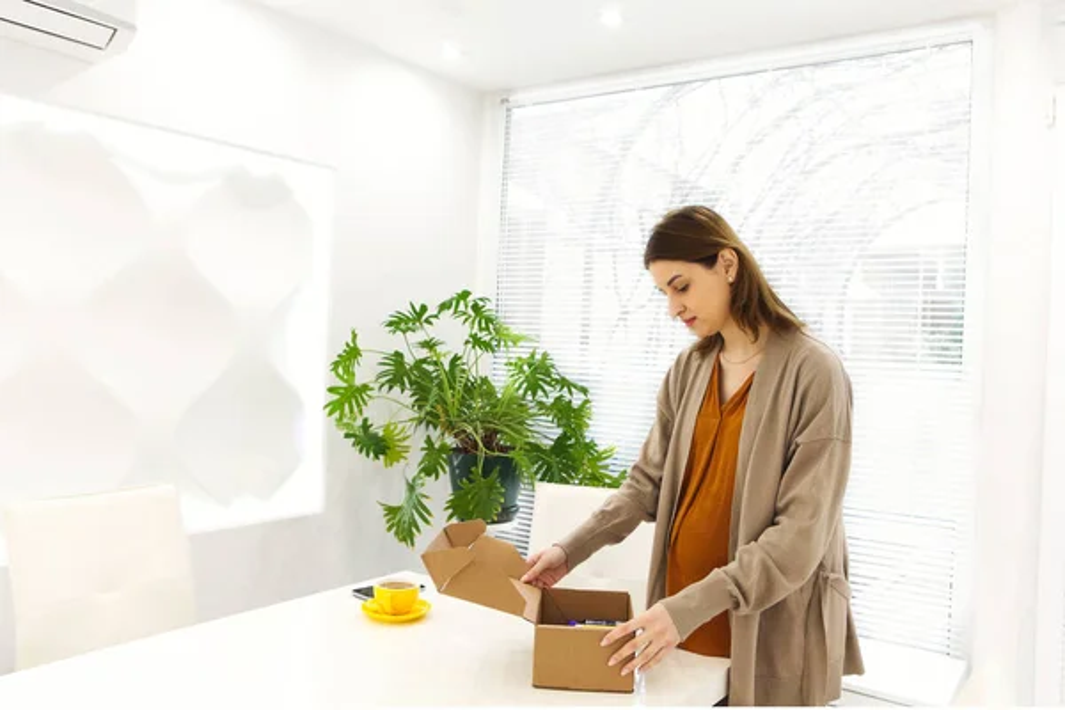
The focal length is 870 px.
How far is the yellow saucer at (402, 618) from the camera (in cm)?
174.0
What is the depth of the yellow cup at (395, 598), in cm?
174.1
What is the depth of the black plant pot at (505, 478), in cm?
323.8
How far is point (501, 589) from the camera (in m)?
1.400
